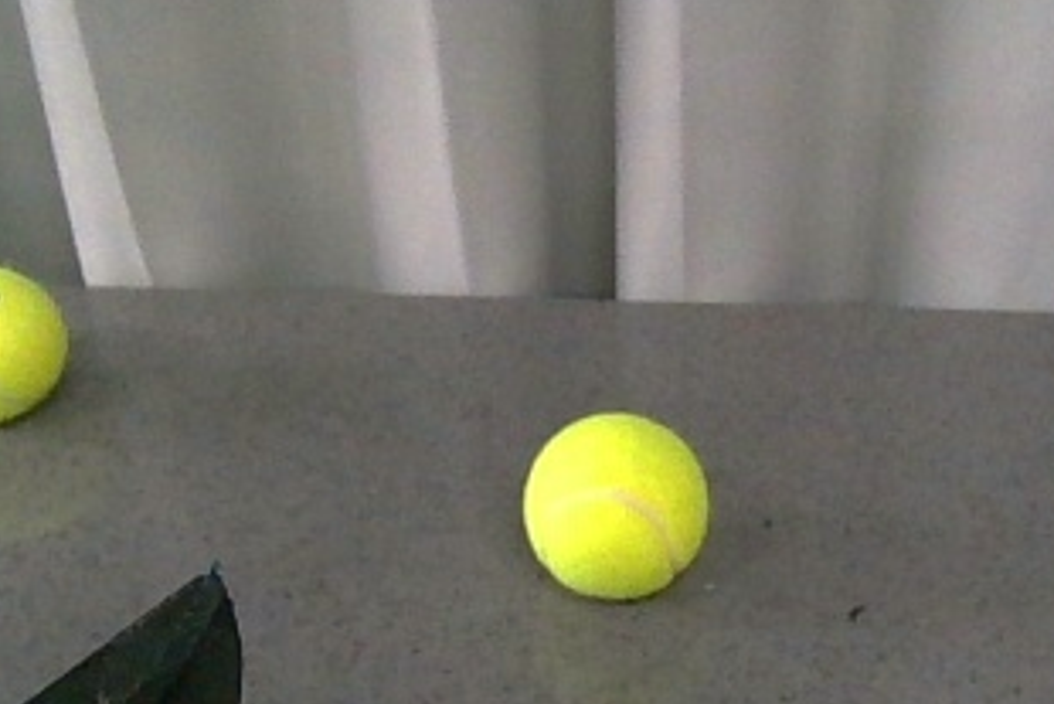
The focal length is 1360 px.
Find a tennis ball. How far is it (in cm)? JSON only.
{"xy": [613, 488], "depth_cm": 47.4}
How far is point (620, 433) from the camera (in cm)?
49.0
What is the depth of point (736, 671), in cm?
47.7
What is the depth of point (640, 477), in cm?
47.9
